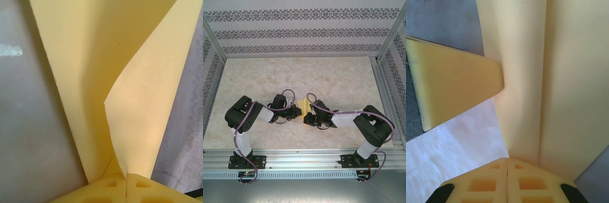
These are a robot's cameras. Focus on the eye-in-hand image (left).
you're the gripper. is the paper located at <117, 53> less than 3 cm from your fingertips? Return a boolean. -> False
